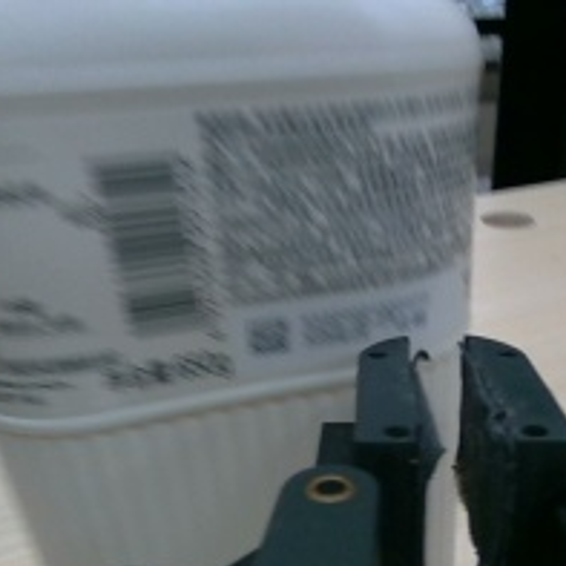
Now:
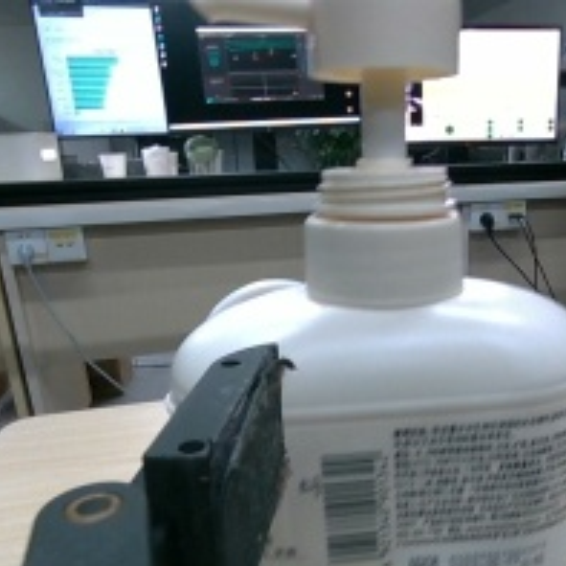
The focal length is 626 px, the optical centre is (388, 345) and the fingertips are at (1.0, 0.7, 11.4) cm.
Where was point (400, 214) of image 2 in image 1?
out of view
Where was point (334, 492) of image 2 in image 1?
[121, 220]
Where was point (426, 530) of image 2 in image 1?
[265, 279]
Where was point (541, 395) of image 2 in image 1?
[408, 67]
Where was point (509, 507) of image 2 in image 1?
[376, 240]
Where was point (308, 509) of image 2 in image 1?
[84, 251]
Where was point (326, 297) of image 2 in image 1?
out of view
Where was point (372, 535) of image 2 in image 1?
[187, 289]
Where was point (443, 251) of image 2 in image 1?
out of view
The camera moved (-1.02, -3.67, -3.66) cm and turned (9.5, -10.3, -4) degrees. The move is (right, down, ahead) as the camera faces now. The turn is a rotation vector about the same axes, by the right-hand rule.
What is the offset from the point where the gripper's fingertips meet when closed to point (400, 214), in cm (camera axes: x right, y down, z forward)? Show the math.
Match in image 1: out of view, so can't triangulate
Depth by eye ≈ 13.2 cm
Right of the camera = (x - centre x) · depth / focal length = (400 - 388) · 13.2 / 626 = 0.3 cm
Down from the camera = (y - centre y) · depth / focal length = (214 - 345) · 13.2 / 626 = -2.8 cm
From the fingertips = (right, down, depth) - fingertips = (0.3, -2.8, 13.2) - (1.0, 0.7, 11.4) = (-0.7, -3.5, 1.8) cm
Between the fingers? no
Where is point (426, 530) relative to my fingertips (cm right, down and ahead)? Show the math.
Match in image 1: (265, 279)
Lens distortion: small
Without the rotation = (265, 279) rotated by (-9.5, 10.3, 4) degrees = (381, 379)
Parallax in y = 379 - 530 = -151 px
Pixels from centre = 379 - 345 = 34 px
Depth = (focal length · move down - pixels from centre · move ahead) / parallax = (626 · (-3.67) - 34 · (-3.66)) / (-151) = (-2297.42 - (-124.44)) / (-151) = -2172.98 / (-151) = 14.4 cm
Right of the camera = (x - centre x) · depth / focal length = (426 - 388) · 14.4 / 626 = 0.9 cm
Down from the camera = (y - centre y) · depth / focal length = (530 - 345) · 14.4 / 626 = 4.3 cm
From the fingertips = (right, down, depth) - fingertips = (0.9, 4.3, 14.4) - (1.0, 0.7, 11.4) = (-0.1, 3.6, 3.0) cm
Between the fingers? no
